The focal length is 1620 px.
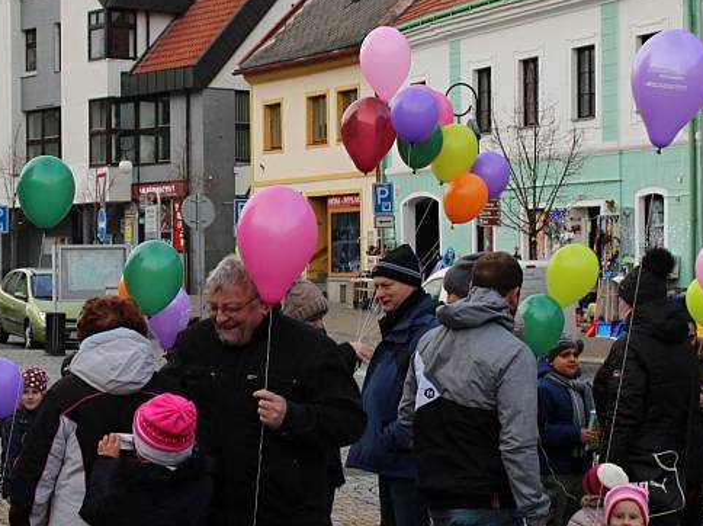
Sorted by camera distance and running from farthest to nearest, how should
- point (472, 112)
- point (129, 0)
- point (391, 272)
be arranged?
point (129, 0), point (472, 112), point (391, 272)

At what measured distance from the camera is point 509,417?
246 inches

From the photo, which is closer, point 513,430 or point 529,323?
point 513,430

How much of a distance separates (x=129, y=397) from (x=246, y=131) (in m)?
42.8

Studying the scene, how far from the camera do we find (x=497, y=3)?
3391cm

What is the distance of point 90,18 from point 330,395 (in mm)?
45911

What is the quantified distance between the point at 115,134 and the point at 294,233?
4430cm

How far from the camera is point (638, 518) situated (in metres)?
6.49

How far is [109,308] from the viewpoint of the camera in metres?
6.29

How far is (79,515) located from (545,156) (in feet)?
88.8

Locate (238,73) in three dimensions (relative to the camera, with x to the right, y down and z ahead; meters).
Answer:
(-3.11, -5.24, 44.74)

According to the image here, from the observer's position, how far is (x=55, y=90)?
52410mm

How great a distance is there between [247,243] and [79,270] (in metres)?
23.2

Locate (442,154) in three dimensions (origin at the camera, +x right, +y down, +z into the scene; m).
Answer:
(0.62, -0.74, 11.14)

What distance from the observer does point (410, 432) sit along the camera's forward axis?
22.9 ft

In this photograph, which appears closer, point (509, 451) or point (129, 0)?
point (509, 451)

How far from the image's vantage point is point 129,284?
28.2 feet

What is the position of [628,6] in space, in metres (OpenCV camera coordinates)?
(5.10, -4.73, 30.21)

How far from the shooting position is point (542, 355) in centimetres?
877

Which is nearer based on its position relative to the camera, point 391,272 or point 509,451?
point 509,451

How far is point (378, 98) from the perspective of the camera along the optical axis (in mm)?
11234

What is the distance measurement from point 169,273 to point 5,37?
4741cm

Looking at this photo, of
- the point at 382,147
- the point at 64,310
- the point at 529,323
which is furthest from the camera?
the point at 64,310
